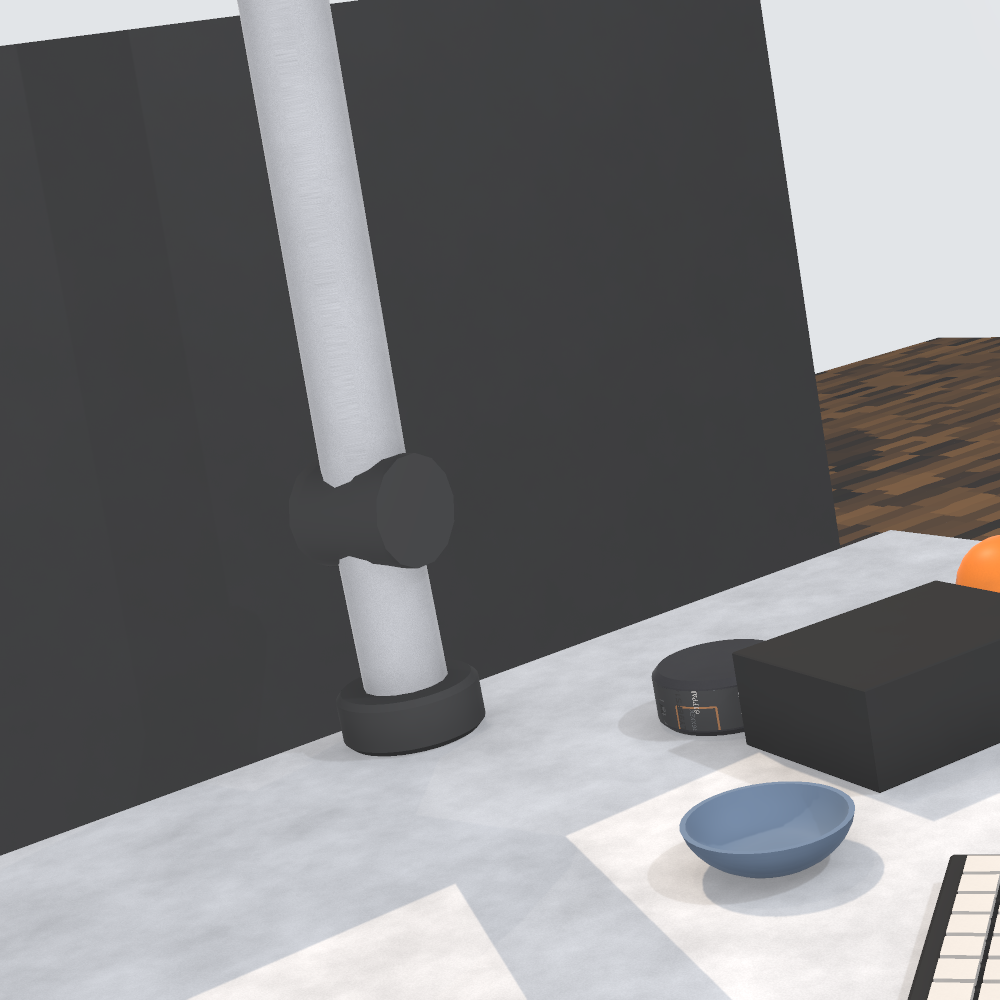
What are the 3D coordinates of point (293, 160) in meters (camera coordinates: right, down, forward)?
(-0.125, -0.206, 1.051)

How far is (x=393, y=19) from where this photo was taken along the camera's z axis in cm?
124.1

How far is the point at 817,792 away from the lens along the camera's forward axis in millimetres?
870

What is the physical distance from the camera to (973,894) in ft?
2.432

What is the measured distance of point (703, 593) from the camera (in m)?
1.430

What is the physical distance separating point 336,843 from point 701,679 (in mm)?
236

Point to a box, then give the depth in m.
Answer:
(879, 686), 0.899 m

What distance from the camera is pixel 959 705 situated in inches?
36.47

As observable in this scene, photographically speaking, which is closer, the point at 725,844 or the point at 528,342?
the point at 725,844

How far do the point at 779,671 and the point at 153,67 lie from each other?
1.887 ft

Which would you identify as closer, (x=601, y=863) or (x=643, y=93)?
(x=601, y=863)

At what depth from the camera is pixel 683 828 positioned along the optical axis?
33.43 inches

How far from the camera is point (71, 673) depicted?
3.777 feet

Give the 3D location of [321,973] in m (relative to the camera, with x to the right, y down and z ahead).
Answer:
(-0.084, 0.224, 0.819)

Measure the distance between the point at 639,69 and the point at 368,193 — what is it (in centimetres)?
26.3

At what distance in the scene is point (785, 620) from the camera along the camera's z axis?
123.6 centimetres

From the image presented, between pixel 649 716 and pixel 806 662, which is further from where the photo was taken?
pixel 649 716

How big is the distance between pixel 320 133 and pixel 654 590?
517mm
